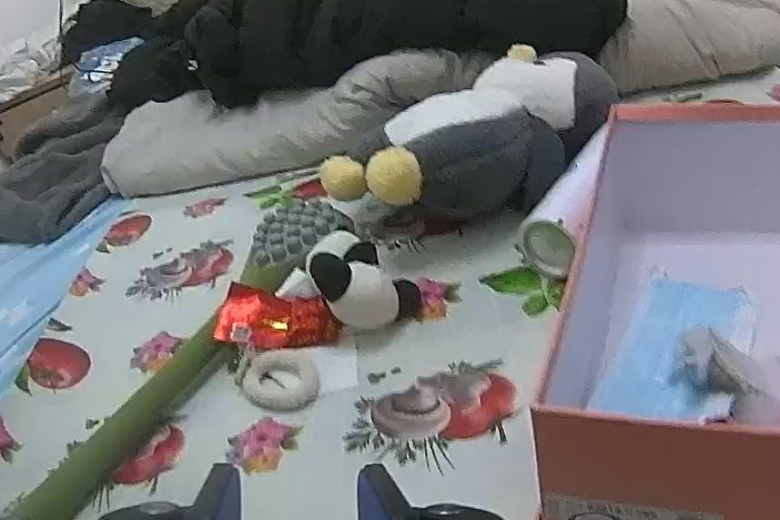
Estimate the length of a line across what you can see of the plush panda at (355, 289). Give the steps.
Real size ≈ 5.1 cm
Edges: (333, 313), (378, 266)
Size in the image = √((378 − 333)² + (313 − 266)²) = 65 px
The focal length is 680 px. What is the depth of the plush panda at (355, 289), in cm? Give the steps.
Depth = focal length × real size / size in the image = 680 × 5.1 / 65 = 53.4 cm
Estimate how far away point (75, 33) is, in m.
1.893
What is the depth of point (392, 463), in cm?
43.7
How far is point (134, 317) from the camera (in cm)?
68.3
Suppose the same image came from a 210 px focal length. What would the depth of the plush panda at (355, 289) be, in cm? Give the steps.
Depth = focal length × real size / size in the image = 210 × 5.1 / 65 = 16.5 cm
